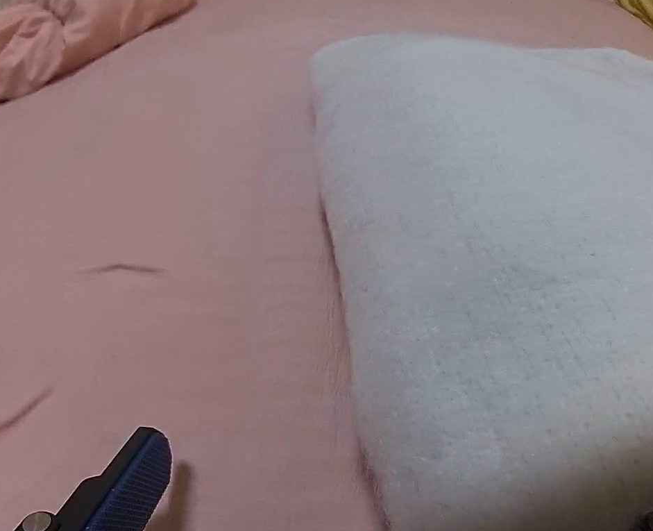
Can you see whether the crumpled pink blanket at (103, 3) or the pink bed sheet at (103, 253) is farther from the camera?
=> the crumpled pink blanket
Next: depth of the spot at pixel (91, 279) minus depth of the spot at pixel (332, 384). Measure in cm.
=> 4.6 centimetres
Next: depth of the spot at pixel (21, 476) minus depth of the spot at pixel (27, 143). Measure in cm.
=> -20.1 centimetres
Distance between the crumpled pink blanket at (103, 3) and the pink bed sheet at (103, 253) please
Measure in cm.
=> 46.3 centimetres
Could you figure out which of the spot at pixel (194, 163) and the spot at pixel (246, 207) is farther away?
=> the spot at pixel (194, 163)
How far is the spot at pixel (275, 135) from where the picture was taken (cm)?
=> 24.6 centimetres
